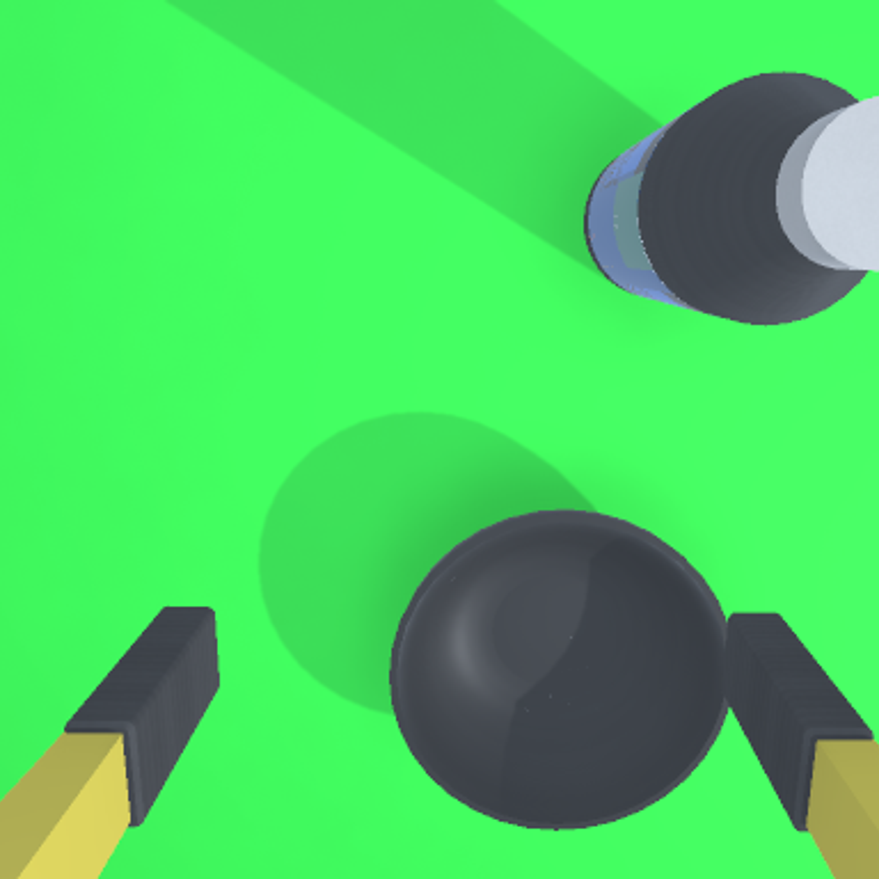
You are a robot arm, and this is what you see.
To face point x=168, y=827 head-on, the hand should translate 14.2 cm to the left and 21.3 cm down.
For the fingertips to be even with the bowl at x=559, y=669, the arm must advance 23.0 cm.
Measured against the claw, the bottle lies right.
Counting only the direction the gripper points, the bottle is ahead of the jaw tips by 8.3 cm.
For the jaws to point directly at the bowl, the camera frame direction is down.
Counting only the direction the gripper points, point x=465, y=701 is ahead of the jaw tips by 22.1 cm.
The left/right gap between the gripper fingers and the bowl measures 3.7 cm to the right.
To point right at point x=465, y=701, I need to shift 0.4 cm to the left and 14.2 cm down.
